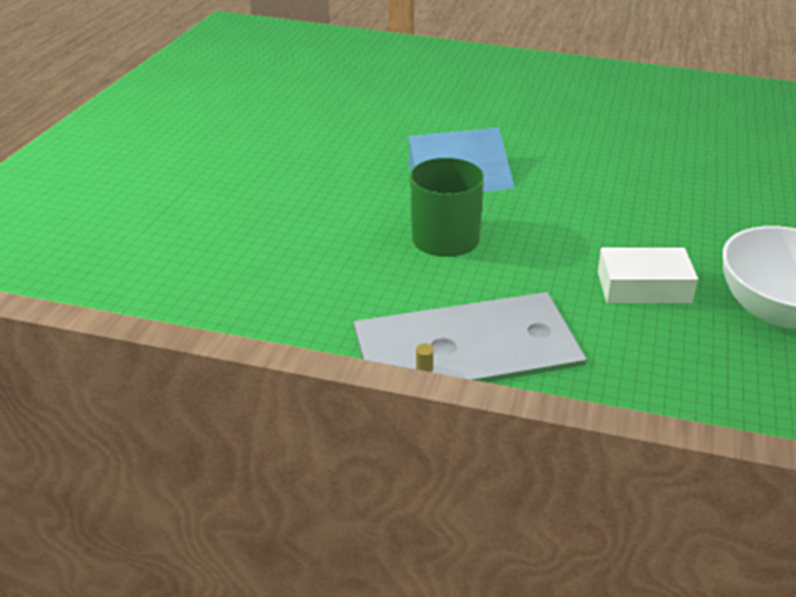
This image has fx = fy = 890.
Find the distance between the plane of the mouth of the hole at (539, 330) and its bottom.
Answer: Approx. 0.2 inches.
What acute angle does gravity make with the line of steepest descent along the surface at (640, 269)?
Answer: Approx. 90 degrees.
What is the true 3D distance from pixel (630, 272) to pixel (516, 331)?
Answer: Approx. 5.8 inches.
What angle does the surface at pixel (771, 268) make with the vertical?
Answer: Approx. 44 degrees.
